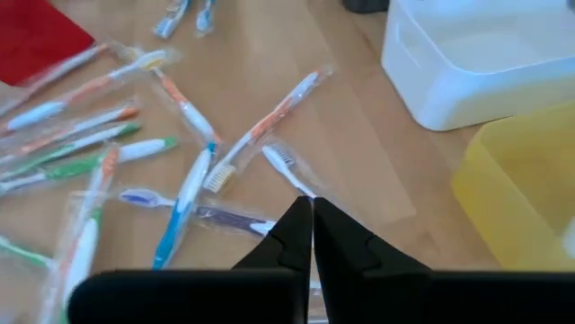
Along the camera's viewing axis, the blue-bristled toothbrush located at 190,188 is 24.6 cm out.
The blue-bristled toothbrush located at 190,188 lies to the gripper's left.
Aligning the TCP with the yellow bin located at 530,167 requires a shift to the right.
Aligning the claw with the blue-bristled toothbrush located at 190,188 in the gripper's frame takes 9.1 cm to the left and 5.3 cm down.
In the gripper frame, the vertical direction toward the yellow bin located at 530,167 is down.
